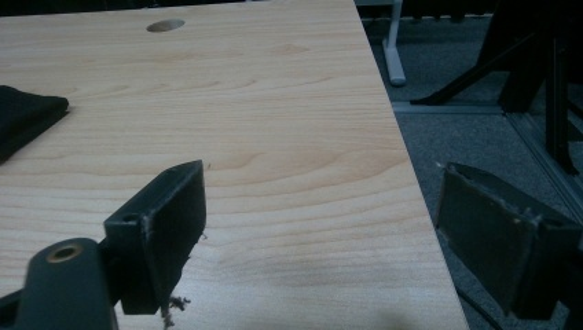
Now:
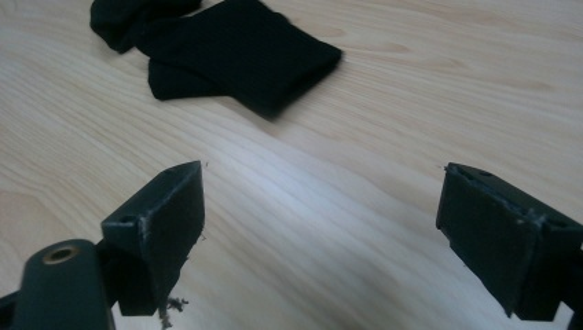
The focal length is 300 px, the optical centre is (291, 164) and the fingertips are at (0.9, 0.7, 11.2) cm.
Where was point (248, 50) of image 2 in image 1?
out of view
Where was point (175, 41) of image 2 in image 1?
out of view
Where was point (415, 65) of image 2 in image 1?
[133, 94]
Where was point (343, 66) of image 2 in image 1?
[74, 110]
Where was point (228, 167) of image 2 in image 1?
out of view
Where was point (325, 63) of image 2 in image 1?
[48, 109]
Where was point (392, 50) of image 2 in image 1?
[116, 89]
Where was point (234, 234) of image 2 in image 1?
out of view
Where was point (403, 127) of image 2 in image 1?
[119, 132]
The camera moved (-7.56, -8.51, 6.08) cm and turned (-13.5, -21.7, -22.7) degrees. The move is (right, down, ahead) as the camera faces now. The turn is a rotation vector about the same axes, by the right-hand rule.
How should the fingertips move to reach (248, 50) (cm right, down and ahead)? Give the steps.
Same point in image 1: out of view, so can't triangulate
Depth ≈ 19.8 cm
Right of the camera = (x - centre x) · depth / focal length = (248 - 291) · 19.8 / 300 = -2.8 cm
Down from the camera = (y - centre y) · depth / focal length = (50 - 164) · 19.8 / 300 = -7.5 cm
Offset = (right, down, depth) - fingertips = (-2.8, -7.5, 19.8) - (0.9, 0.7, 11.2) = (-3.7, -8.2, 8.6) cm
Would the fingertips close on that exact spot? no
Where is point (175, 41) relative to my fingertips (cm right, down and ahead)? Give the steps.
Same point in image 1: out of view, so can't triangulate
Depth ≈ 21.1 cm
Right of the camera = (x - centre x) · depth / focal length = (175 - 291) · 21.1 / 300 = -8.2 cm
Down from the camera = (y - centre y) · depth / focal length = (41 - 164) · 21.1 / 300 = -8.7 cm
Offset = (right, down, depth) - fingertips = (-8.2, -8.7, 21.1) - (0.9, 0.7, 11.2) = (-9.1, -9.4, 9.9) cm
Would the fingertips close on that exact spot? no
